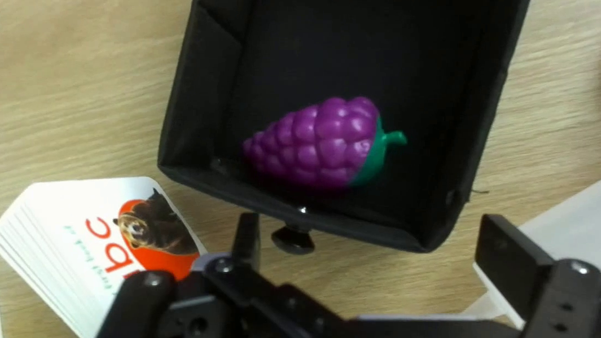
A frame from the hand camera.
the abc board book near (82, 227) depth (from camera) (centimetres) = 17.4
the spot at (139, 236) distance to camera (centimetres) = 20.1
distance from camera to the black box near (487, 100) (centimetres) = 16.2
farther from viewpoint the grapes near (318, 144) vs the spot at (167, 80) = spot at (167, 80)
depth to the spot at (219, 54) (centimetres) = 22.0
the spot at (162, 41) depth (from camera) (centimetres) = 25.7
camera depth of the spot at (279, 281) (centimetres) = 24.4
the spot at (161, 230) camera range (centimetres) = 22.0
